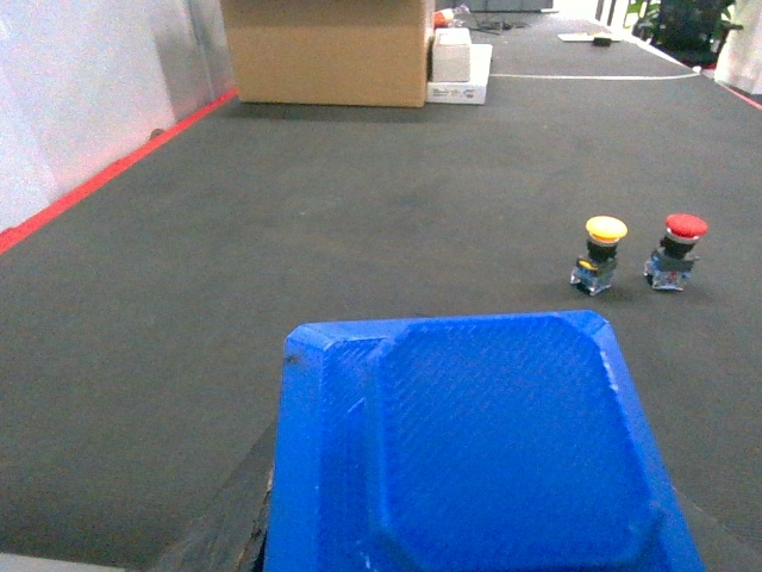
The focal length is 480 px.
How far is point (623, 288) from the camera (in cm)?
53.2
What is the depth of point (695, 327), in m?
0.481
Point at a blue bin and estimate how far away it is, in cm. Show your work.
Position in the image: (482, 443)
Endpoints: (278, 441), (654, 441)
Size in pixels = 654 - 278 = 376 px
Real size ≈ 5.0 cm
Depth = focal length · real size / size in pixels = 480 · 5.0 / 376 = 6.4 cm
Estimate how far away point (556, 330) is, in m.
0.068
